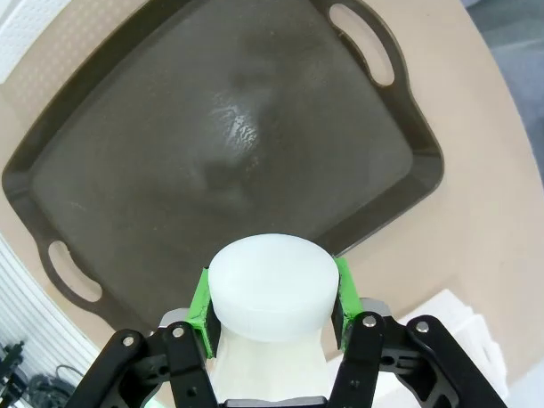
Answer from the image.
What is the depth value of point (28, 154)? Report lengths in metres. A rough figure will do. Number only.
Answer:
0.27
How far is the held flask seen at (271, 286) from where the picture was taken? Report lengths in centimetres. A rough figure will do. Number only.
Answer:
11
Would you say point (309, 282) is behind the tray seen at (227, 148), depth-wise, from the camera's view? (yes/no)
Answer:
no
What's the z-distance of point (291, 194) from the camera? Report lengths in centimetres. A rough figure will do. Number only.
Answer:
30
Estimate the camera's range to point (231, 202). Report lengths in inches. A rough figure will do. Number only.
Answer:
12
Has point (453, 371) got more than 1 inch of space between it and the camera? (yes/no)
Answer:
yes
